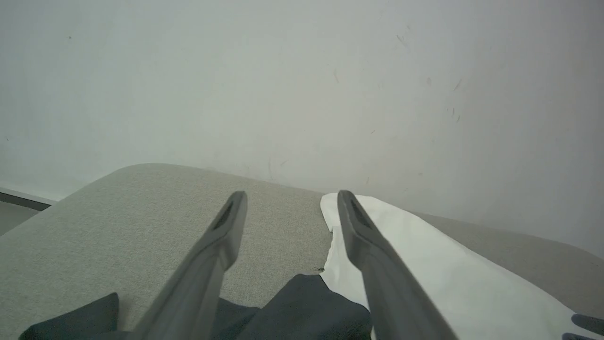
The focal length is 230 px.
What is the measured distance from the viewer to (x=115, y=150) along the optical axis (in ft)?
2.108

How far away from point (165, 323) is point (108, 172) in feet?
2.718

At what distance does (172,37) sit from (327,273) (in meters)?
0.570

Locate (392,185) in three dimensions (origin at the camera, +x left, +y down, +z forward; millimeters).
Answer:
(-245, 55, 610)

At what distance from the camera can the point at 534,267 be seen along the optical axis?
1.180ft

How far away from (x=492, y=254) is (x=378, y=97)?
366 mm

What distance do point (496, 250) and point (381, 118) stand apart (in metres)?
0.334

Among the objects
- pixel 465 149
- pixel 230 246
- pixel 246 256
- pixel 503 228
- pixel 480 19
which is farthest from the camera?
pixel 503 228

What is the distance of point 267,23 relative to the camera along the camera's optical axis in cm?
47.9

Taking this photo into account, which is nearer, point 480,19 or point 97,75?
point 480,19

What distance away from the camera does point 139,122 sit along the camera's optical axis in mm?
600

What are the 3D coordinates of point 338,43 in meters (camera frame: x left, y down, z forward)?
(-0.080, -0.255, 0.482)

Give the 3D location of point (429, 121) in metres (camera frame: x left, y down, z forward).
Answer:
(-0.299, -0.101, 0.531)

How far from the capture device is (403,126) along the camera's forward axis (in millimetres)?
542

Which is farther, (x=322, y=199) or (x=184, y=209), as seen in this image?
(x=322, y=199)

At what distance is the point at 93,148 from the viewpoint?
2.121 feet

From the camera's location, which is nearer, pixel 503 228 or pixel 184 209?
pixel 184 209

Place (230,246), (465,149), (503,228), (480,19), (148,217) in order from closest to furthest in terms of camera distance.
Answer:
(230,246)
(148,217)
(480,19)
(465,149)
(503,228)

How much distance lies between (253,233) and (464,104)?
52.4 cm

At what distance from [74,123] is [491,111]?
1.065 metres

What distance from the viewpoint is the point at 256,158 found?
24.25 inches

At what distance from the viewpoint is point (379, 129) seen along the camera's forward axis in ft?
1.807

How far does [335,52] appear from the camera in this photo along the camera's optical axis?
0.490 m
